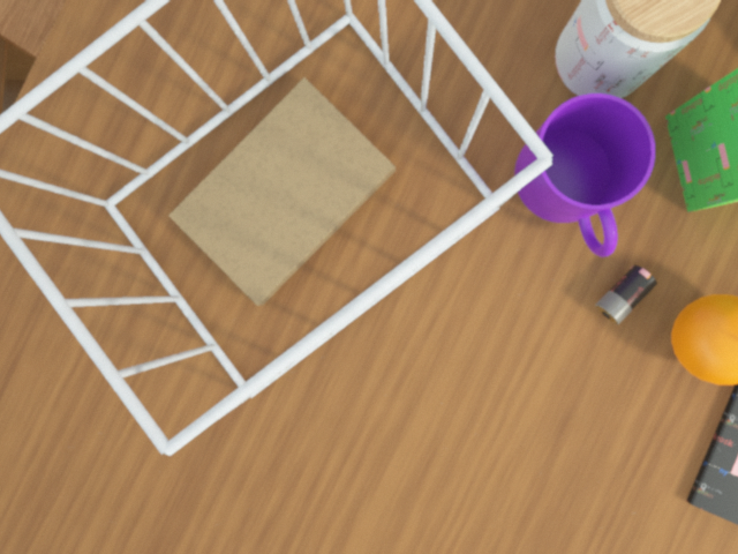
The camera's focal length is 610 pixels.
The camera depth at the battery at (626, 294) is 53.6 cm.
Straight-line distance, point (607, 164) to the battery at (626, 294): 12.2 cm.
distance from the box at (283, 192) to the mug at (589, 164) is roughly 28.3 cm
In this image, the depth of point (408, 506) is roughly 56.8 cm.
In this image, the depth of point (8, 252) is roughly 59.5 cm.
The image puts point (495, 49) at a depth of 57.3 cm.
